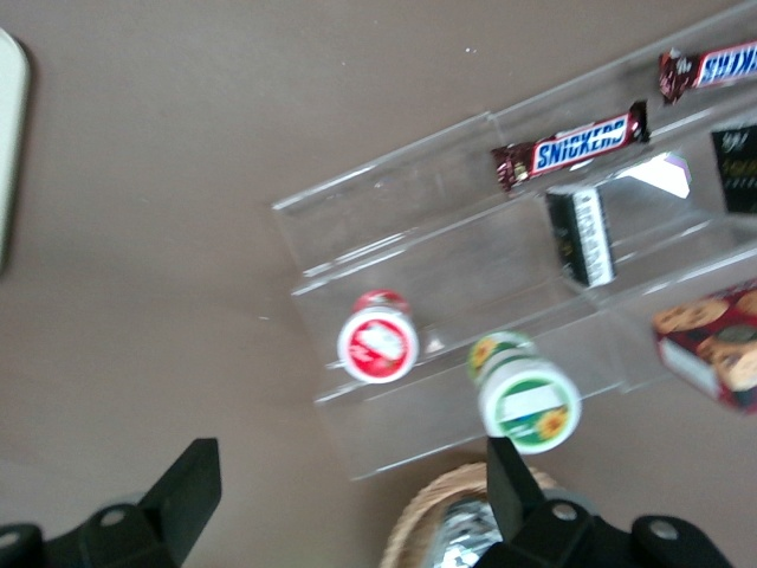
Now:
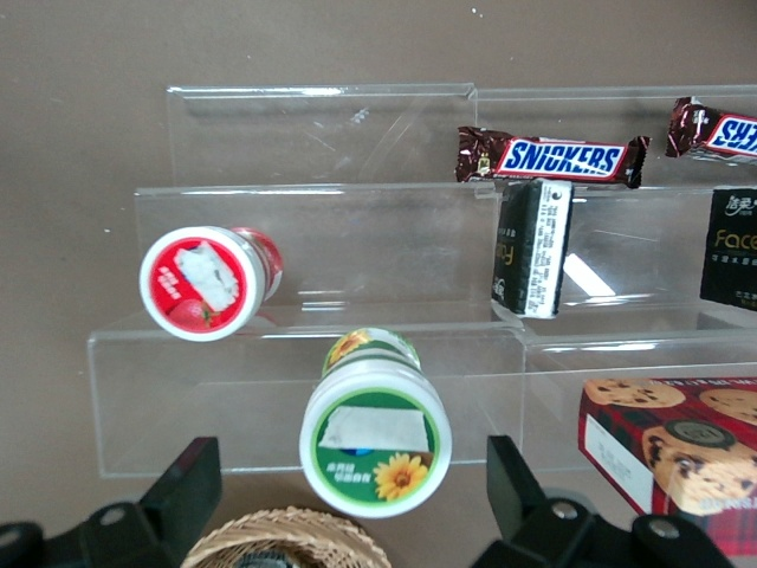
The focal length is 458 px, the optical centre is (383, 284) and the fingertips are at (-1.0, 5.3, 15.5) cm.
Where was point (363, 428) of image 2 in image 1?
[520, 405]
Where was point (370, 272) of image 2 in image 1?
[469, 288]
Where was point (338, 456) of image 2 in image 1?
[512, 424]
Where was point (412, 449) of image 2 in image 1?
[553, 406]
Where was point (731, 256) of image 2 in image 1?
[741, 177]
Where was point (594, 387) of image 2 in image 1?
[658, 321]
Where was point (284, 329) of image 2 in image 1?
[430, 352]
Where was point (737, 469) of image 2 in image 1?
out of view
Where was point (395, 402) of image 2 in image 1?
[533, 385]
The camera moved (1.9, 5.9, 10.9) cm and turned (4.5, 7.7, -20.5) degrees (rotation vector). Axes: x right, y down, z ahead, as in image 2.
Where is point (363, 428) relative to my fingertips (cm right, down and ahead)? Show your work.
Same point in image 1: (520, 405)
Lens distortion: small
Corrected for the turn = (520, 405) rotated by (-4.5, -7.7, 20.5) degrees = (402, 470)
Disparity in y = 470 - 428 = 42 px
Pixels from centre = 470 - 284 = 186 px
Depth = (focal length * move down - pixels from centre * move ahead) / disparity = (458 * 5.9 - 186 * 10.9) / 42 = (2702.2 - 2027.4) / 42 = 674.8 / 42 = 16.1 cm
Right of the camera = (x - centre x) * depth / focal length = (363 - 383) * 16.1 / 458 = -0.7 cm
Down from the camera = (y - centre y) * depth / focal length = (428 - 284) * 16.1 / 458 = 5.1 cm
Offset = (right, down, depth) - fingertips = (-0.7, 5.1, 16.1) - (-1.0, 5.3, 15.5) = (0.3, -0.2, 0.6) cm
Would closing now pinch that exact spot? maybe
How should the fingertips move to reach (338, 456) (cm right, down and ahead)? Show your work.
Same point in image 1: (512, 424)
Lens distortion: small
Corrected for the turn = (512, 424) rotated by (-4.5, -7.7, 20.5) degrees = (388, 487)
Disparity in x = 388 - 338 = 50 px
Pixels from centre = 388 - 383 = 5 px
Depth = (focal length * move right - pixels from centre * move ahead) / disparity = (458 * 1.9 - 5 * 10.9) / 50 = (870.2 - 54.5) / 50 = 815.7 / 50 = 16.3 cm
Right of the camera = (x - centre x) * depth / focal length = (338 - 383) * 16.3 / 458 = -1.6 cm
Down from the camera = (y - centre y) * depth / focal length = (456 - 284) * 16.3 / 458 = 6.1 cm
Offset = (right, down, depth) - fingertips = (-1.6, 6.1, 16.3) - (-1.0, 5.3, 15.5) = (-0.6, 0.8, 0.8) cm
Would closing now pinch that exact spot? maybe
